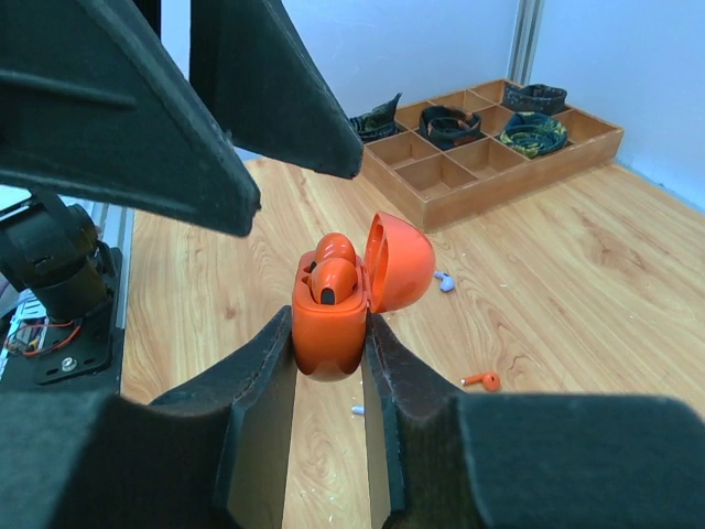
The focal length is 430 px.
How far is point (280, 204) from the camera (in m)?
0.627
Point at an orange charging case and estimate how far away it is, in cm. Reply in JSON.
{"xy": [394, 269], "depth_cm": 10.7}
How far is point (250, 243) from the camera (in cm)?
56.5
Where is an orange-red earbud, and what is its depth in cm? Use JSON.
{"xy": [334, 276], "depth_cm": 11.4}
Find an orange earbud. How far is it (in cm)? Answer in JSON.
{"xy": [490, 379], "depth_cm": 37.8}
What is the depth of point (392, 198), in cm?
59.8
